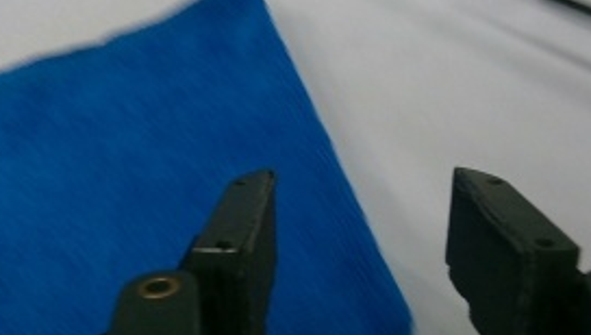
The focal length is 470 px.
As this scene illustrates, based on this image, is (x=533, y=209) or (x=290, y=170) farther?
(x=290, y=170)

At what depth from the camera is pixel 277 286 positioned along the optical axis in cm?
14.1

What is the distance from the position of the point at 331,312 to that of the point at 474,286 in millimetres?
60

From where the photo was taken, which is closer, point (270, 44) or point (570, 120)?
point (570, 120)

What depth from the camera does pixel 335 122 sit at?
175 mm

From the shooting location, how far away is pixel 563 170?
0.492ft

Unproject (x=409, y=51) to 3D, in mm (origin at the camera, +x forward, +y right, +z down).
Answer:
(188, 46, -47)

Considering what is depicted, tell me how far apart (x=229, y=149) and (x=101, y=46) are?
0.08 meters

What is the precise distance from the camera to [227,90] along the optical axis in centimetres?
18.0

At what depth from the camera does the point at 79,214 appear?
16.5 cm

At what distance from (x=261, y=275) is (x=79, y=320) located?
0.286 ft

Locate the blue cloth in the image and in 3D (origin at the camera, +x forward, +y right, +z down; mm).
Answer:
(83, 207), at (166, -73, 14)

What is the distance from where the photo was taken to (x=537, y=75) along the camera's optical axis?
172 millimetres

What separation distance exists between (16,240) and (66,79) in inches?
2.70

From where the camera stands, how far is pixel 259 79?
7.07 inches

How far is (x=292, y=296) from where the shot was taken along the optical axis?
0.453 feet

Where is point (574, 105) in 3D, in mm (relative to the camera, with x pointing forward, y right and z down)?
(162, 100, -22)

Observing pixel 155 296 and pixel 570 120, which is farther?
pixel 570 120
